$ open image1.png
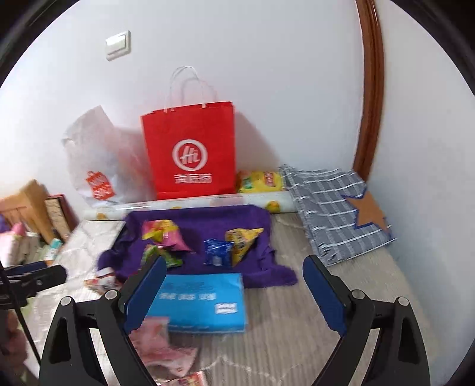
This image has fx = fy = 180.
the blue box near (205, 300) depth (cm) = 22.3
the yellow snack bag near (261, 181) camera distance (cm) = 54.2
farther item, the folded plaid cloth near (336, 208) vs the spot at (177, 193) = spot at (177, 193)
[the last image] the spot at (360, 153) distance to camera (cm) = 52.7
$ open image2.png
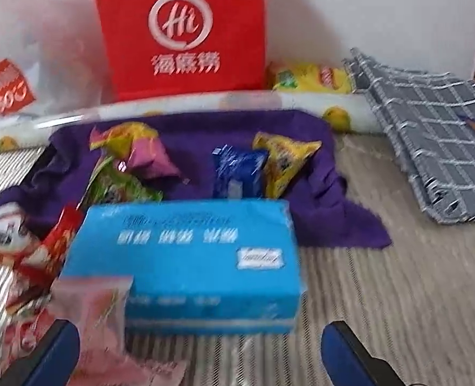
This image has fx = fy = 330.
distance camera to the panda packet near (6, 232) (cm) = 21.5
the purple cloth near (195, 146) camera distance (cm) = 42.1
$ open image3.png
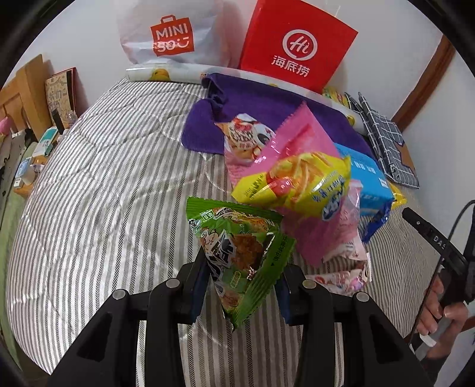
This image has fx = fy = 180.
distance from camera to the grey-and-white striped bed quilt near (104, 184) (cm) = 16.0
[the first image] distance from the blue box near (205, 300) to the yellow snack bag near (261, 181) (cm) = 39.6
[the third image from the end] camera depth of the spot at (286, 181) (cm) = 53.9
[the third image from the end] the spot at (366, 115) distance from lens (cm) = 44.9
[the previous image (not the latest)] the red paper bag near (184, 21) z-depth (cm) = 40.7
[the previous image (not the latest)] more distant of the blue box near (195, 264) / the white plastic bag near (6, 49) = white plastic bag
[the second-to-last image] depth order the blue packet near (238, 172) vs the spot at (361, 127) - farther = spot at (361, 127)
